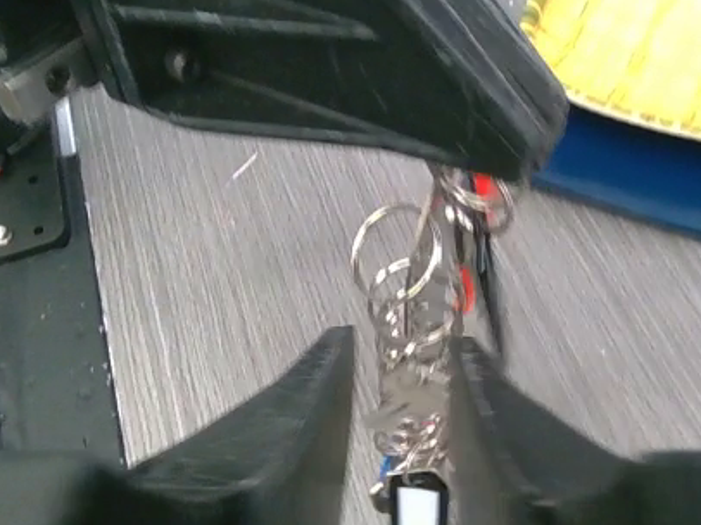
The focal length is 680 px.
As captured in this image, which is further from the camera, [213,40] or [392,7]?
[213,40]

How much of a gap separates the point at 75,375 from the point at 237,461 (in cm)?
32.6

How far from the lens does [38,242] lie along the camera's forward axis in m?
0.411

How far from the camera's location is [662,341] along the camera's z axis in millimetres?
345

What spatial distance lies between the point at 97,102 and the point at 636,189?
14.01 inches

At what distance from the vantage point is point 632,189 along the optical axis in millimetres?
390

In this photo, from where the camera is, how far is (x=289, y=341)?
1.215ft

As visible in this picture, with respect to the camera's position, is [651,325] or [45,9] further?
[651,325]

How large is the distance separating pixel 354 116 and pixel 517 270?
262 millimetres

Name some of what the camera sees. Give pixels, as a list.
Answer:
- keyring (425, 287)
- black tagged key (416, 513)

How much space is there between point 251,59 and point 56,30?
38 mm

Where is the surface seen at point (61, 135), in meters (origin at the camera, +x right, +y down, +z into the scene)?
(-0.189, -0.083, 0.461)

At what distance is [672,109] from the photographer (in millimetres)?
398

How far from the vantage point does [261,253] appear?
1.311ft

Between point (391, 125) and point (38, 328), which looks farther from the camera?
point (38, 328)

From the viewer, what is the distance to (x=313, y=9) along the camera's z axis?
11.9 centimetres

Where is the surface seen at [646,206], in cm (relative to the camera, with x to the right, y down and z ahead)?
(17.4, -3.3, 38.4)

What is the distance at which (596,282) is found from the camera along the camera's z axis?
36.6cm
